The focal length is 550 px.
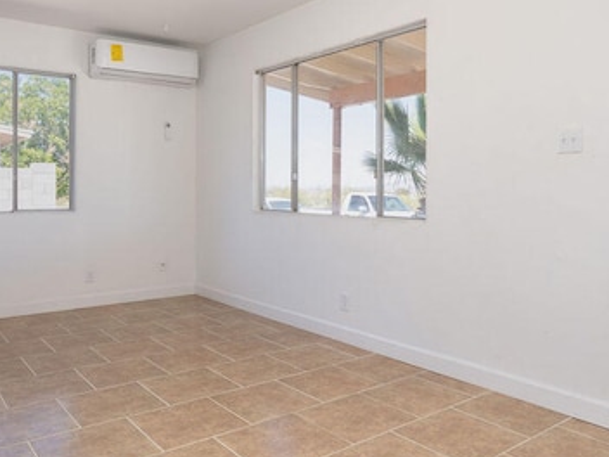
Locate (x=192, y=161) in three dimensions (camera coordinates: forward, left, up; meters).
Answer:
(6.07, 1.24, 0.73)

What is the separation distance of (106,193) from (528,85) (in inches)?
162

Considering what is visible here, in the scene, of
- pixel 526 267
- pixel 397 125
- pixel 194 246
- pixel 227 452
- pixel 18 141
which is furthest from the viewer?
pixel 194 246

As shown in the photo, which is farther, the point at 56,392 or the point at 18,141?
the point at 18,141

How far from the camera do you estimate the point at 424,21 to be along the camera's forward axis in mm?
3577

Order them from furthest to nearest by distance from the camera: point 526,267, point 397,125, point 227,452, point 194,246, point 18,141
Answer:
1. point 194,246
2. point 18,141
3. point 397,125
4. point 526,267
5. point 227,452

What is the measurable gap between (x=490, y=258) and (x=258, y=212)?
99.6 inches

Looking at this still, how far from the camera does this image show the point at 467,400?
3009mm

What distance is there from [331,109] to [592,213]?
2341 millimetres

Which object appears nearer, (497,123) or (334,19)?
(497,123)

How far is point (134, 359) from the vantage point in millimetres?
3758

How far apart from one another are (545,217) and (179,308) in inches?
143

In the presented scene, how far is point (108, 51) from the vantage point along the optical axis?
514cm

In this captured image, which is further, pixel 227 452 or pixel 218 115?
pixel 218 115

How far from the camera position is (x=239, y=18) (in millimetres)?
4882

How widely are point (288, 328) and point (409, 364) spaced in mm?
1312

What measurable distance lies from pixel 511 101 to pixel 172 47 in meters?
3.78

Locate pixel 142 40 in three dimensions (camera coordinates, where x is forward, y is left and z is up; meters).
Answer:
(5.61, 1.64, 1.90)

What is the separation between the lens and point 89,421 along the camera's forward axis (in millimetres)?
2708

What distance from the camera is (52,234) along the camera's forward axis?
521 cm

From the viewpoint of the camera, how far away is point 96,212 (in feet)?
17.9

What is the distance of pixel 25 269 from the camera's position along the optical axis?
16.6 feet

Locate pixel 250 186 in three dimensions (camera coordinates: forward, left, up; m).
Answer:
(5.25, 0.52, 0.40)
